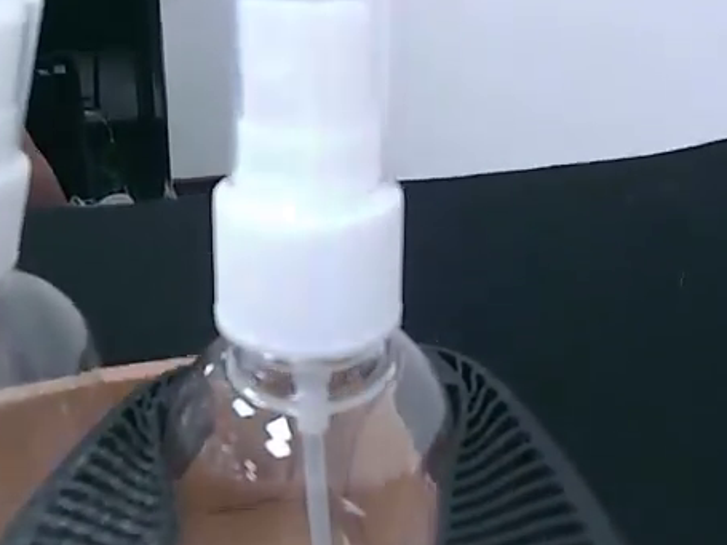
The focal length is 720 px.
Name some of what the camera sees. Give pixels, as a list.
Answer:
- held bottle (309,270)

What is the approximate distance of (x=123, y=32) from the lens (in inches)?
61.55

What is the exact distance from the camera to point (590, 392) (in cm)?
24.6

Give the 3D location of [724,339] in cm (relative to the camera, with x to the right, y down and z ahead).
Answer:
(13.1, 2.4, 26.9)

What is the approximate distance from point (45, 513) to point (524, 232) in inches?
10.04

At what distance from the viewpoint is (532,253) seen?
30.5cm

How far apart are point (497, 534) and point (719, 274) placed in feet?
0.820

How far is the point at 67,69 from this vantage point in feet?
5.201

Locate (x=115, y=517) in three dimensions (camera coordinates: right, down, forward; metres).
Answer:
(-0.031, 0.030, 0.091)

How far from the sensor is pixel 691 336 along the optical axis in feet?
0.886

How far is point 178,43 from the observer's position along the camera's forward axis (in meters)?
1.544

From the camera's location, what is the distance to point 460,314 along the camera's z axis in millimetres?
274

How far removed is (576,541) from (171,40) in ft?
5.305

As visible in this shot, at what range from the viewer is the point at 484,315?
0.274 m

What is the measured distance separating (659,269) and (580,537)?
23.6 cm
